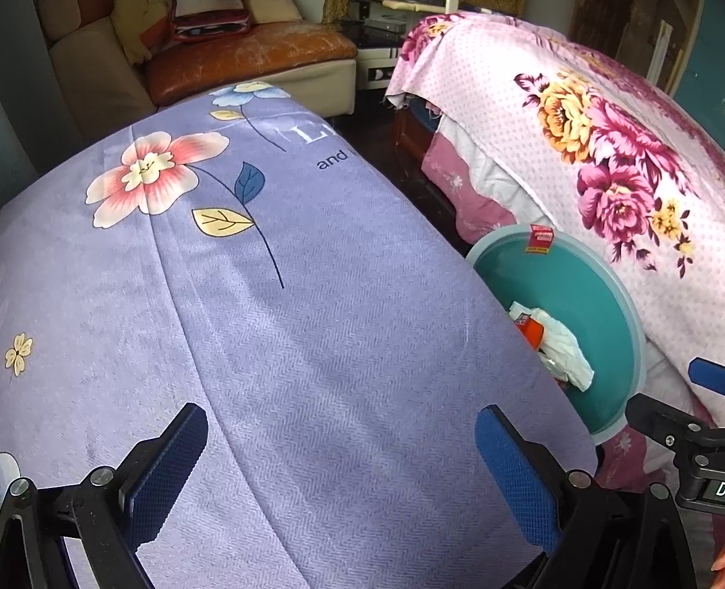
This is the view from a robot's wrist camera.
(1) More than 8.7 cm between the camera and the lavender bedspread at (294, 344)? True or false?
Solution: true
